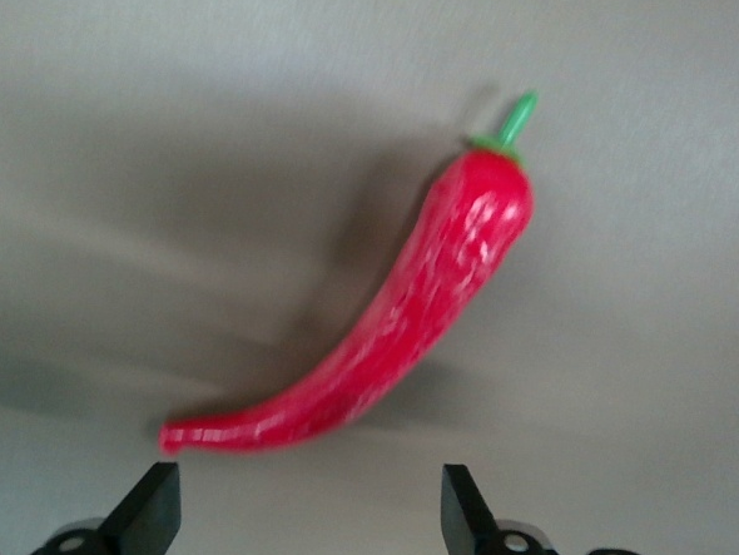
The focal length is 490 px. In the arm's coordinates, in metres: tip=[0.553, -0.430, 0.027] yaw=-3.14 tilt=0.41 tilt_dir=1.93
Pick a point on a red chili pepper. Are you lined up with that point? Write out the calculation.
Red chili pepper: pixel (476, 213)
Where the gripper would land: (307, 446)
Offset right in the picture ≈ 0.052 m
Offset up in the picture ≈ 0.087 m
Picture right, in the arm's axes = (cos(yaw), sin(yaw)) = (cos(-3.14), sin(-3.14)) = (-1.000, -0.002)
Picture up, in the arm's axes = (-sin(yaw), cos(yaw)) = (0.002, -1.000)
Move = offset right × picture right + offset up × picture up = 0.052 × (-1.000, -0.002) + 0.087 × (0.002, -1.000) = (-0.052, -0.087) m
Goal = tip + move = (0.553, -0.430) + (-0.052, -0.087) = (0.501, -0.517) m
Length of the move = √((-0.052)² + (-0.087)²) = 0.101 m
Lined up (within 0.02 m)? 0.101 ≥ 0.02, so no
